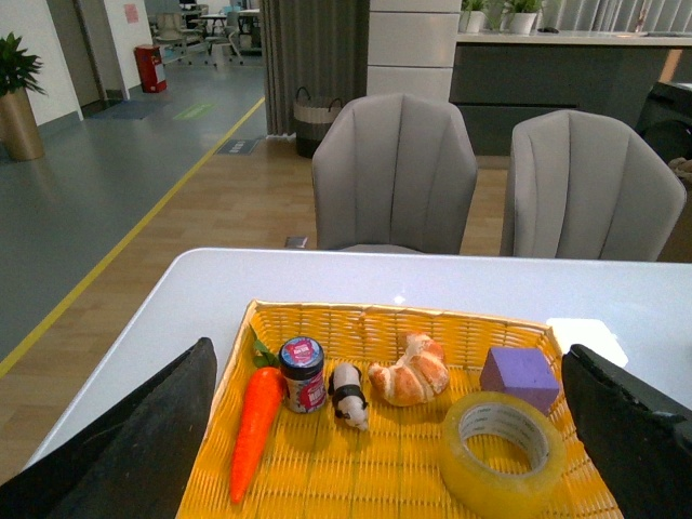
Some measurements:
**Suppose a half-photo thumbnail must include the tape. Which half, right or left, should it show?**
right

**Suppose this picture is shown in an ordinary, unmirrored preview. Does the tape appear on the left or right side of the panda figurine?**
right

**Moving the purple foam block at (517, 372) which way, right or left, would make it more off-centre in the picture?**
right

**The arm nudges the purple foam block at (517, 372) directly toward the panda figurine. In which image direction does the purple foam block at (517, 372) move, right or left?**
left

